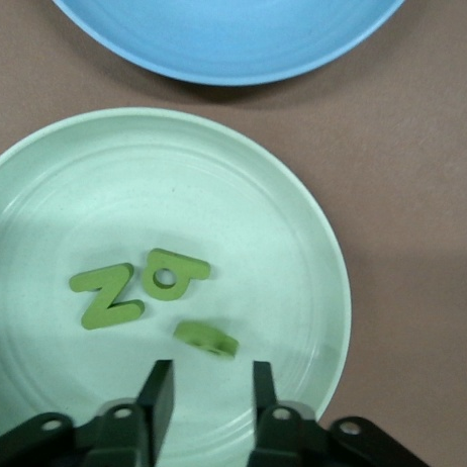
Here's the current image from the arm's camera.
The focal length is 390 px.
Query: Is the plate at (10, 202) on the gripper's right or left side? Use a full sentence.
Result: Measured against the claw, the plate lies left.
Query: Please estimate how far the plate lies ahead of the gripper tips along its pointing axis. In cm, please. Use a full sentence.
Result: Moving straight along its axis, the tool tip reaches the level of the plate after 2.7 centimetres.
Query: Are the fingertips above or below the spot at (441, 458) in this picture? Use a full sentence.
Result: The fingertips appear above the spot at (441, 458) in the picture.
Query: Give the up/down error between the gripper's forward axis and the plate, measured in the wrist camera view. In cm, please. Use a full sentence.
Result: Aligning the fingers with the plate, as seen in the wrist camera, takes a vertical move of 8.1 centimetres up.
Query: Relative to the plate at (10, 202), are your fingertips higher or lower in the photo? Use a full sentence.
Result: In the photo, the fingertips appear lower than the plate at (10, 202).
